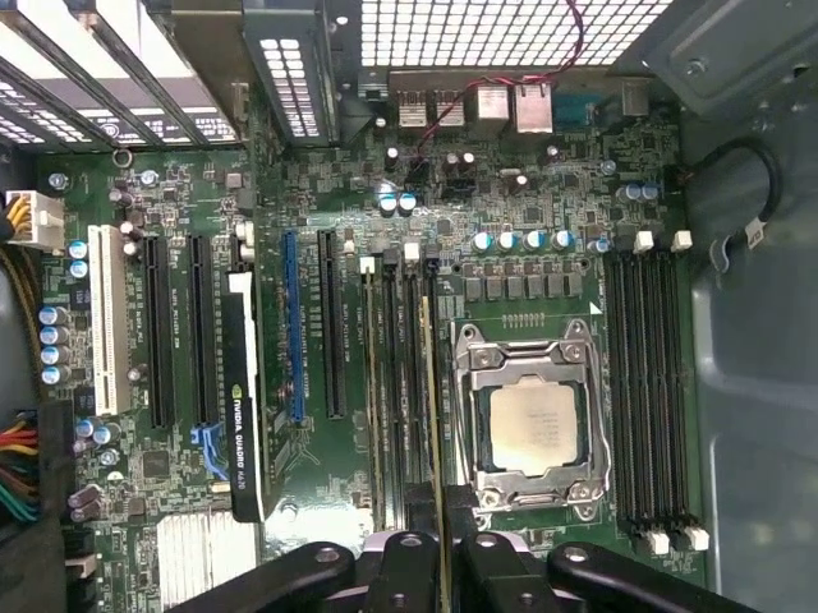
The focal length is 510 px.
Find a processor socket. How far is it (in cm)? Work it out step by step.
Position in the image: (531, 423)
Edge pixels: (528, 341), (534, 507)
Span in pixels = √((534 - 528)² + (507 - 341)²) = 166 px
Physical span ≈ 8.3 cm
Distance from the camera = focal length × physical span / span in pixels = 510 × 8.3 / 166 = 25.5 cm
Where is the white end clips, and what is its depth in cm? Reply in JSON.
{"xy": [412, 250], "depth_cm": 23.4}
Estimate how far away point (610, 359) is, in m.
0.260
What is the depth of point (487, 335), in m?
0.254
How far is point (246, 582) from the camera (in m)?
0.095
